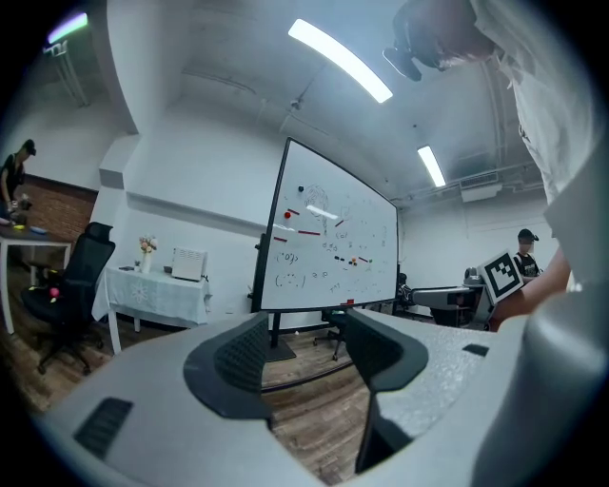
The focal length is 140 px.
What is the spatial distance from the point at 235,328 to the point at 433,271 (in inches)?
200.36

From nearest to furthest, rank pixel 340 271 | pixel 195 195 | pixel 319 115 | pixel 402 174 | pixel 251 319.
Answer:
1. pixel 251 319
2. pixel 340 271
3. pixel 195 195
4. pixel 319 115
5. pixel 402 174

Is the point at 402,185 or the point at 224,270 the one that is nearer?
the point at 224,270

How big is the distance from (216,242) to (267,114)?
7.827ft

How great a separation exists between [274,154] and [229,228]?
5.034 feet

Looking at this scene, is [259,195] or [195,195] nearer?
[195,195]

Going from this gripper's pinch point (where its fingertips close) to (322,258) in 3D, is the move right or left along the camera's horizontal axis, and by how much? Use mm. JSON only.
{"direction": "right", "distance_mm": 81}

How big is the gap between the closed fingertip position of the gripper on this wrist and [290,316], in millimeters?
2524

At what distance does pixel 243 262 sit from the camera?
1.988m

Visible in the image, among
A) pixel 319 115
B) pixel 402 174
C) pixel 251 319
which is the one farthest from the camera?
pixel 402 174

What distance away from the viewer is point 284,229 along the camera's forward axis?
75.5cm

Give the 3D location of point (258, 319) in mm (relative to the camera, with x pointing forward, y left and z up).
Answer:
(78, 30, -46)

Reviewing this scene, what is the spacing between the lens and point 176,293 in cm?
95.3

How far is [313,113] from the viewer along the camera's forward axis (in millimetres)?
2059

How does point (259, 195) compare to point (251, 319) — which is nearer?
point (251, 319)

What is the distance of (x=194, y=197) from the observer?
163.9 centimetres

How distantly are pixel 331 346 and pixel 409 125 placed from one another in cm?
426.5

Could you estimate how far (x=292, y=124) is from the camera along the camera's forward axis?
2.248 m

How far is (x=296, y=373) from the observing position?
1302 mm

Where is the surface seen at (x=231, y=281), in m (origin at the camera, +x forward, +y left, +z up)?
(1.880, 1.081, -0.547)

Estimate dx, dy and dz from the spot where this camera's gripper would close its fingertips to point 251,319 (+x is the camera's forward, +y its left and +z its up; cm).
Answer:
(-3.3, 4.1, 0.8)

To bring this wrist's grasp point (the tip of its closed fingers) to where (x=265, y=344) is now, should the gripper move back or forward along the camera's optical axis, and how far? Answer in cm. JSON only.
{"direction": "back", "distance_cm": 3.0}

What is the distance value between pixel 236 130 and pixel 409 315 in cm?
613.0

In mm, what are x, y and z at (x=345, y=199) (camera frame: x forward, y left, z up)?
(1059, -295, 336)

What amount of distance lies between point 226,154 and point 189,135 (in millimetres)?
730

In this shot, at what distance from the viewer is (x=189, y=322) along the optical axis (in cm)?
99.9

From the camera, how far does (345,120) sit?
2.163 metres
